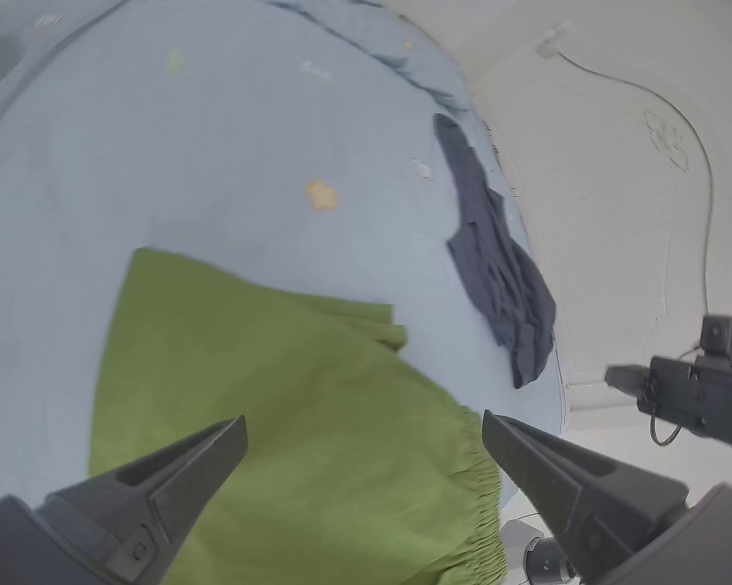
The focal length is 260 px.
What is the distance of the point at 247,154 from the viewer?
0.204 meters

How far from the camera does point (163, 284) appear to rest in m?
0.122

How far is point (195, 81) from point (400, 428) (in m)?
0.358

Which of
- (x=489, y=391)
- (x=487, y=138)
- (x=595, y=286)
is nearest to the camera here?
(x=489, y=391)

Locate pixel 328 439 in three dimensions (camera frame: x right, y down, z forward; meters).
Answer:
(-0.021, 0.082, 0.131)

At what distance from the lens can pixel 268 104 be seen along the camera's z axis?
235 mm

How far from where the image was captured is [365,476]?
0.126 meters

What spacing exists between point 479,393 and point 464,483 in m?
0.197

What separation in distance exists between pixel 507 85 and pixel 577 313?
96.5 centimetres

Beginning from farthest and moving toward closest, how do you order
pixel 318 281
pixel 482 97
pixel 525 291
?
1. pixel 482 97
2. pixel 525 291
3. pixel 318 281

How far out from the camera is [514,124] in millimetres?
811

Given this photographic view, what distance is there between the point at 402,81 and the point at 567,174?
59.6 centimetres

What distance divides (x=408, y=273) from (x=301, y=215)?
0.450 feet

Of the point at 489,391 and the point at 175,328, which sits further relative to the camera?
the point at 489,391

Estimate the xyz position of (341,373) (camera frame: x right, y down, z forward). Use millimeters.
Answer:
(-16, 52, 162)

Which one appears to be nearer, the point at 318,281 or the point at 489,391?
the point at 318,281

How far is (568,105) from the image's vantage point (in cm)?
63.1

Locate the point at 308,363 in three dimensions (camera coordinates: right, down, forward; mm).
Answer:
(-35, 44, 155)

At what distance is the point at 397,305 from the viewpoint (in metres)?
0.269

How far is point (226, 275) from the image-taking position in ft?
0.477

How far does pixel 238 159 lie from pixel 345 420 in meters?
0.224

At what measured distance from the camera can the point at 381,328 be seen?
225 millimetres
